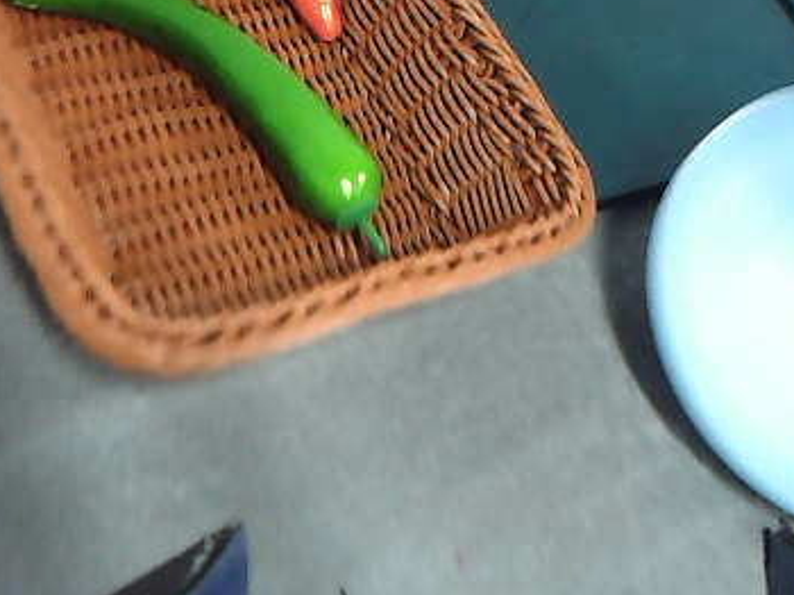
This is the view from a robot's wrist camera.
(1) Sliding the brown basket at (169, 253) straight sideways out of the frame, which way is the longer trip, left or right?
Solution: right
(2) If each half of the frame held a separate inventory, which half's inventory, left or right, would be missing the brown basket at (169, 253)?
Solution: right
